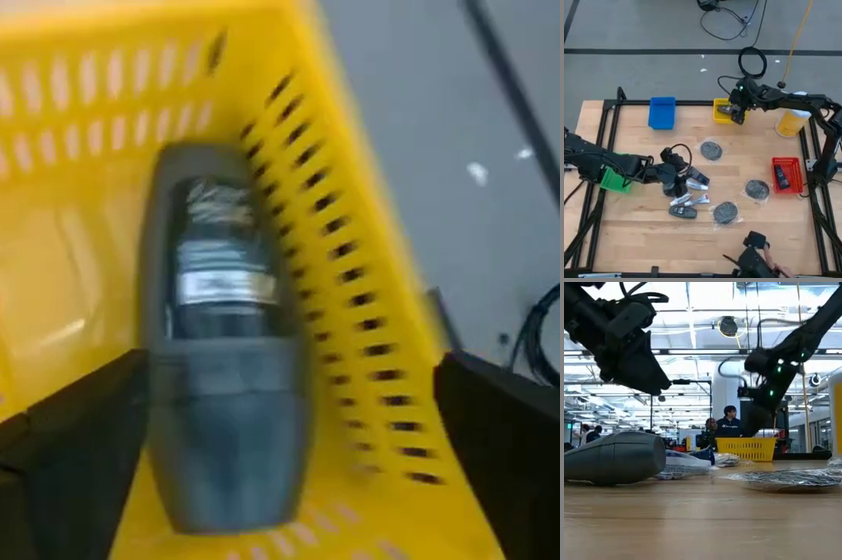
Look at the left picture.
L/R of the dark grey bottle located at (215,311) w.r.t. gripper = left
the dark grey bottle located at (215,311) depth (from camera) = 11.9 cm
